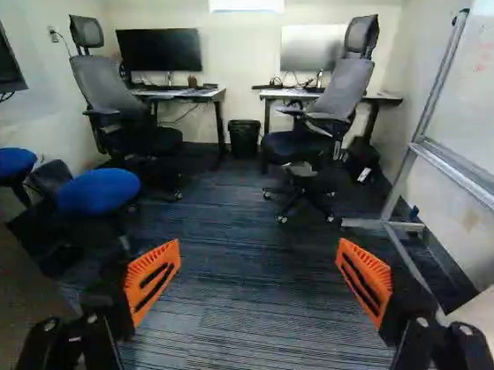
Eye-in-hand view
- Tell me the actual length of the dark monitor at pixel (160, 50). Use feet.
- It comes to about 2.7ft.
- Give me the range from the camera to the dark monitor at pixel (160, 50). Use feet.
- About 6.9ft.
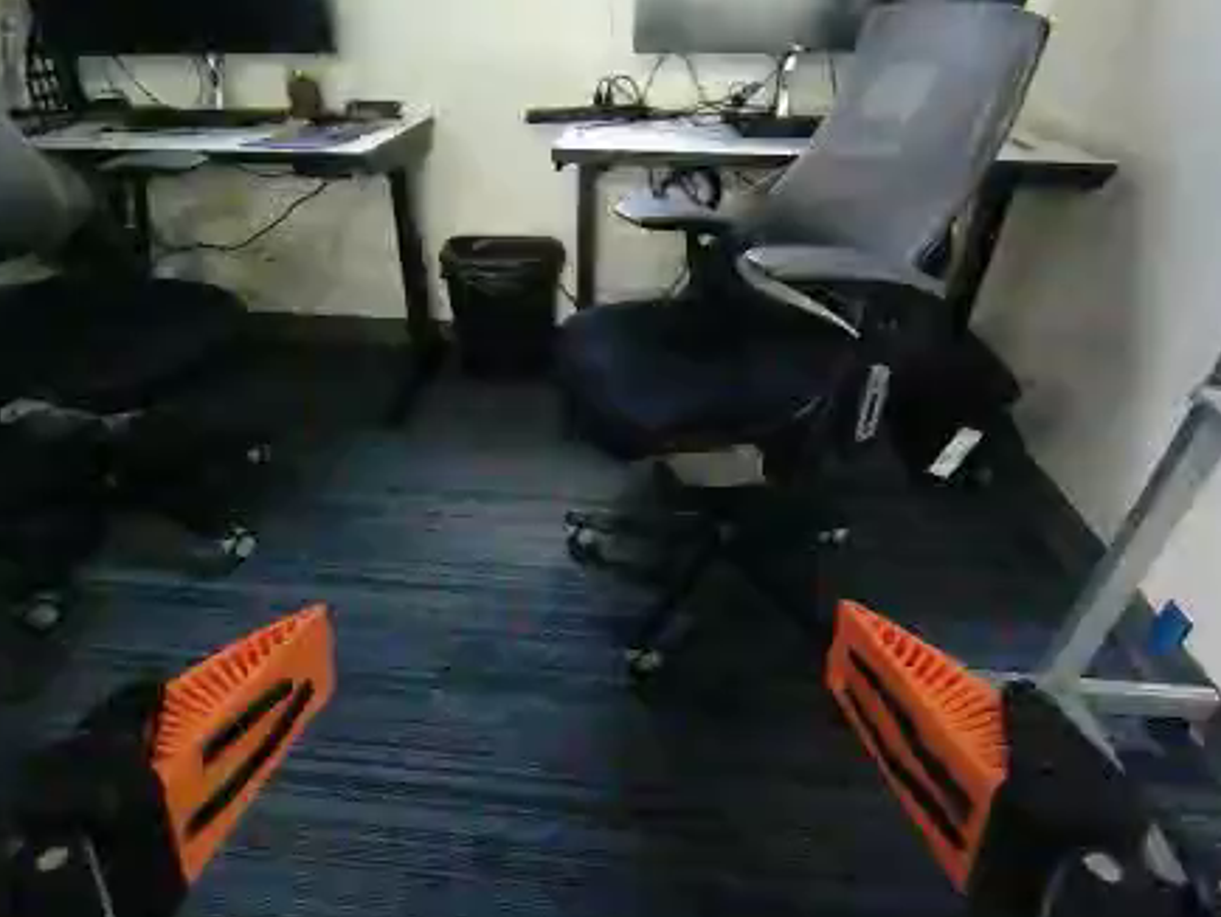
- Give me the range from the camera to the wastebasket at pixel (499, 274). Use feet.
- About 6.8ft.
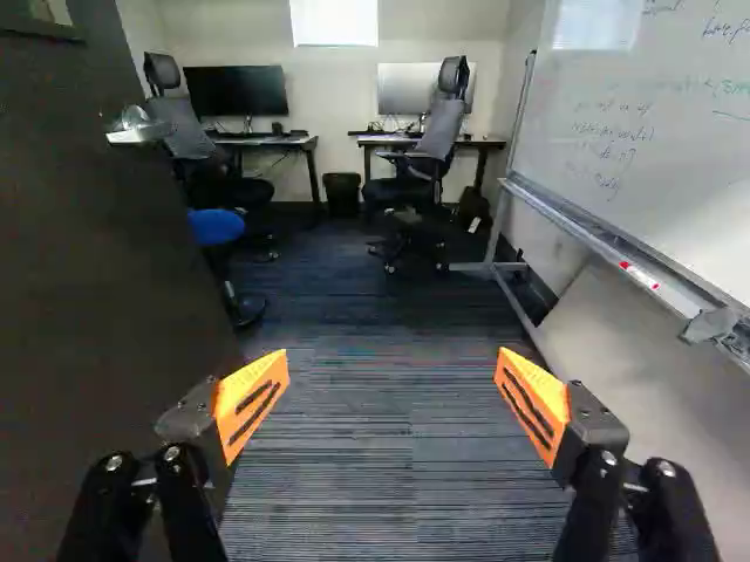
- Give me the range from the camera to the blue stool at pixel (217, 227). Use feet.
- About 4.1ft.
